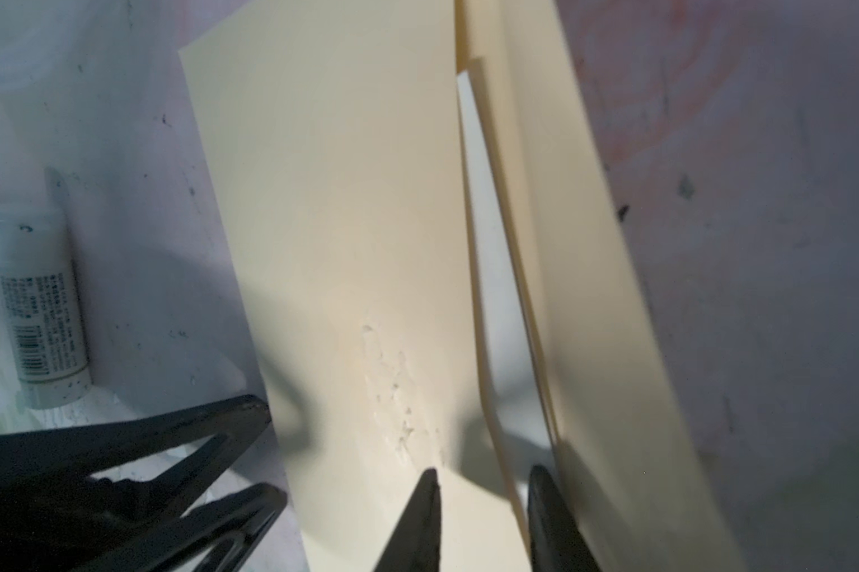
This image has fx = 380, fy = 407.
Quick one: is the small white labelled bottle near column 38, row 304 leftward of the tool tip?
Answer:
Yes.
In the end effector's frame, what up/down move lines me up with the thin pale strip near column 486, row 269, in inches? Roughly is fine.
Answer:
2 inches up.
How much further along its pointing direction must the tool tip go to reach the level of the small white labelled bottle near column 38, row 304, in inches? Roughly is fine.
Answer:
4 inches.
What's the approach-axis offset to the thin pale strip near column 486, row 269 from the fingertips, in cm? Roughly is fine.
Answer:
2 centimeters.
